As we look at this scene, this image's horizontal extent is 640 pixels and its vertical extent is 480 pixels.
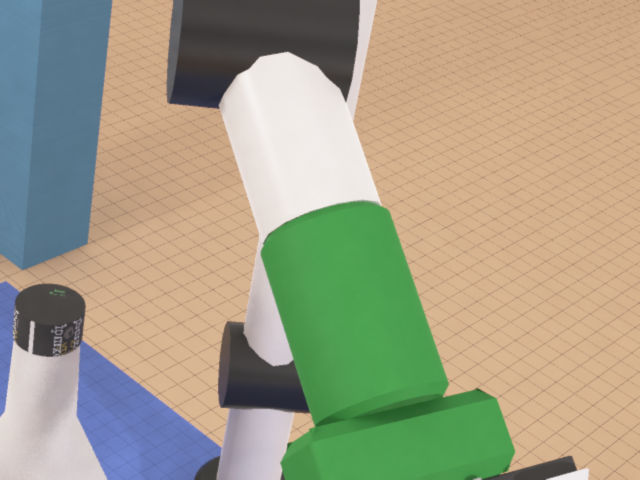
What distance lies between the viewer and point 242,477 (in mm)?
905

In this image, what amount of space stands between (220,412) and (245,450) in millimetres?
1157

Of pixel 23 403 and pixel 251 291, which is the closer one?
pixel 23 403

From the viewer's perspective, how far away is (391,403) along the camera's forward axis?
0.429m

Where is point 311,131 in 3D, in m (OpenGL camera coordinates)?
(-0.003, 0.034, -0.453)

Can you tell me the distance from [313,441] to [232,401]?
447 millimetres

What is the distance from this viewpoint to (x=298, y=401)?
86.6 centimetres

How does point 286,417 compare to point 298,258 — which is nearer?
point 298,258

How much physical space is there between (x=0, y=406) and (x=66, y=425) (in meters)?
0.383

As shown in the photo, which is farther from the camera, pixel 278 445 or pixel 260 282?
pixel 278 445

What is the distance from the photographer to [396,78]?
3.039m

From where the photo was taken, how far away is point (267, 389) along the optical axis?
2.817 feet

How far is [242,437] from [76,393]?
0.855 ft

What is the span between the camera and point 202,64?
1.503ft

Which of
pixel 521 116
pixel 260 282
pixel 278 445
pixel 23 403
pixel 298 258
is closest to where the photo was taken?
pixel 298 258

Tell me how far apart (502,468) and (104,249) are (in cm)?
192.5

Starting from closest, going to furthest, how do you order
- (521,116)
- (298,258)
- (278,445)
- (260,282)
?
(298,258)
(260,282)
(278,445)
(521,116)

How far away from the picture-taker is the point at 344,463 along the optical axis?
1.380 ft

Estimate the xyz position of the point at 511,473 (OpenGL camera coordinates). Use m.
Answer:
(0.060, -0.073, -0.451)

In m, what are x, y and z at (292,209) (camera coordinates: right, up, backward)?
(-0.009, 0.009, -0.448)

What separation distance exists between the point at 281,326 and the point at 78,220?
58.38 inches

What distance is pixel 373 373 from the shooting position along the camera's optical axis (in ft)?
1.407

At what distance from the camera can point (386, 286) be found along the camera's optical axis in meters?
0.439
